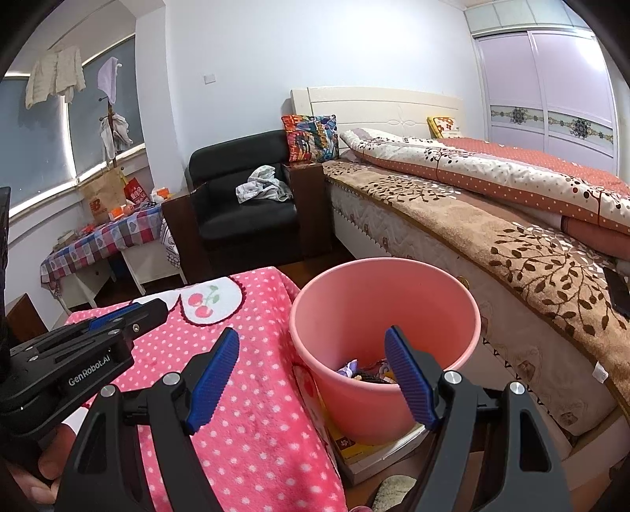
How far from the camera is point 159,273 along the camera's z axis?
4.330 ft

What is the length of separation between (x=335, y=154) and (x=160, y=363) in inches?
66.15

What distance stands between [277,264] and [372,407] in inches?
48.68

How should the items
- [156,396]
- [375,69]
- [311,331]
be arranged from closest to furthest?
[156,396], [311,331], [375,69]

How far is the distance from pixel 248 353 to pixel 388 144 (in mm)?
1222

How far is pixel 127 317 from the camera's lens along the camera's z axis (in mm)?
113

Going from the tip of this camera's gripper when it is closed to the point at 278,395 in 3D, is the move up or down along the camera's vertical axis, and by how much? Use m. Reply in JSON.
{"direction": "down", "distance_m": 0.087}

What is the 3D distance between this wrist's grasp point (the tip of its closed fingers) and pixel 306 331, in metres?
0.170

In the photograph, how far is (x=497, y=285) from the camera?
1.210 ft

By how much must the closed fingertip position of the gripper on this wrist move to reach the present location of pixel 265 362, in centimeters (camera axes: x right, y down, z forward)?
(-5.4, 6.8, 11.9)

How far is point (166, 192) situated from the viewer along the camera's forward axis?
134.3cm

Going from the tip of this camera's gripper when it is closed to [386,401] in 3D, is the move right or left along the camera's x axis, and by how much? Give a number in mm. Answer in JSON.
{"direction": "right", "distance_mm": 64}

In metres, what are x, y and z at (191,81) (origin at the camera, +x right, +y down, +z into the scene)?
(-0.952, -1.457, 1.298)

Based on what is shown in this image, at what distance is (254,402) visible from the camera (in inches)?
8.23

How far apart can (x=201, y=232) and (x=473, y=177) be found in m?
1.254

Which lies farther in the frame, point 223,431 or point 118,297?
point 118,297

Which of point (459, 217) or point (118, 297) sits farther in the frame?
point (118, 297)

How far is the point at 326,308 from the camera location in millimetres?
340

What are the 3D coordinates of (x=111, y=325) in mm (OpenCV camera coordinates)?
(-108, 31, 94)

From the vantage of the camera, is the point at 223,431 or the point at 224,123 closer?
the point at 223,431

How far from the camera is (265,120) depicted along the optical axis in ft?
5.273

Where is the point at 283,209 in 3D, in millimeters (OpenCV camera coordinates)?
(-159, -309, 1261)

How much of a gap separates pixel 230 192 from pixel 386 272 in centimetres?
138.4

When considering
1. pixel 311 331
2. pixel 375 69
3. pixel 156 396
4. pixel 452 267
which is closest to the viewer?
pixel 156 396

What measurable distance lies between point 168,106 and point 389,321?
197.7 centimetres

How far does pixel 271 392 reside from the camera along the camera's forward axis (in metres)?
0.213

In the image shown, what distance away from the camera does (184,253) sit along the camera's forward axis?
1.218 metres
